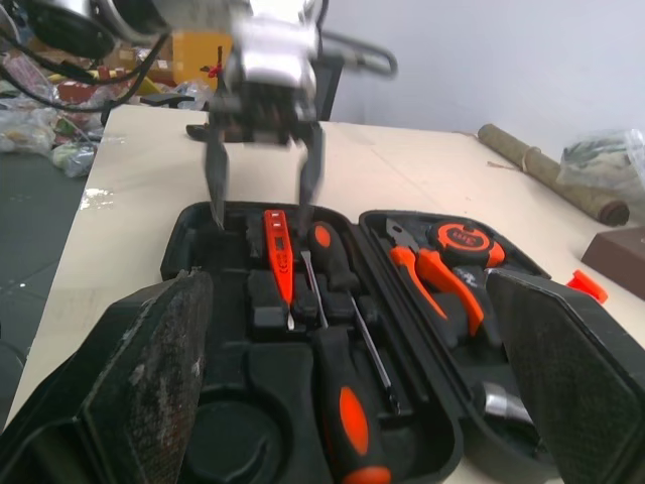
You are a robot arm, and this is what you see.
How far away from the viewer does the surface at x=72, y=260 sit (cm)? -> 29.0 cm
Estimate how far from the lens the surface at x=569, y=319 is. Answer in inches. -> 2.7 in
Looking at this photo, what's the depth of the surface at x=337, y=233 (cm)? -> 33.5 cm
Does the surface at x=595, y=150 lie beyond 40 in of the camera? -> No
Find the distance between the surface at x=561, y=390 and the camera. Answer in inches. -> 2.7 in
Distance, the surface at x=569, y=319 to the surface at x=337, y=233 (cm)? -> 27.0 cm
